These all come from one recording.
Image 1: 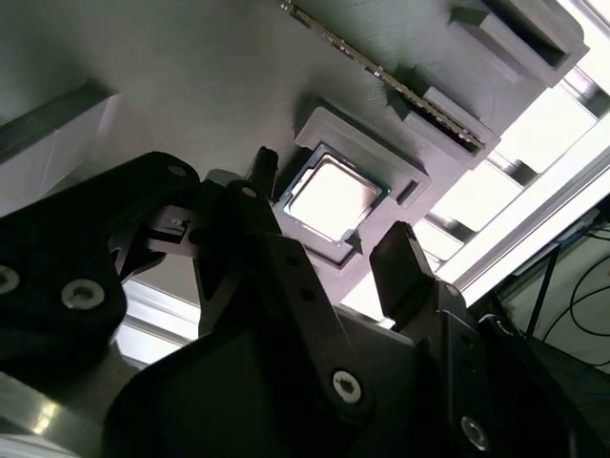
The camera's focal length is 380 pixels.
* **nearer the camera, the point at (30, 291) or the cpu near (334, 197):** the point at (30, 291)
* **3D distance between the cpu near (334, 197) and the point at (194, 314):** 12.7 cm
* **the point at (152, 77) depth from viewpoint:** 14.6 cm
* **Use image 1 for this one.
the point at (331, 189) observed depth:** 15.9 cm
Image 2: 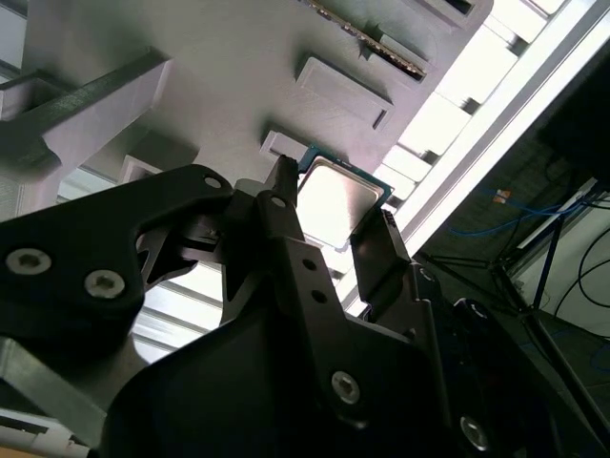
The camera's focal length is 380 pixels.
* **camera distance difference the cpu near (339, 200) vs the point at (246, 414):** 8.8 cm
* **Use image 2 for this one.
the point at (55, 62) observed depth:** 21.7 cm
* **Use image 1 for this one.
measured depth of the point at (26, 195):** 11.9 cm
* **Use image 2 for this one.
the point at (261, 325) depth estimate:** 7.8 cm
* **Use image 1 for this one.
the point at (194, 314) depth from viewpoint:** 23.2 cm
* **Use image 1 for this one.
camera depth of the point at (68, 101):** 13.3 cm
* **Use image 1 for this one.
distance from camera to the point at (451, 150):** 13.8 cm
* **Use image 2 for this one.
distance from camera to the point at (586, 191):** 93.9 cm
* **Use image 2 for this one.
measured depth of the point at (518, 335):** 163.8 cm
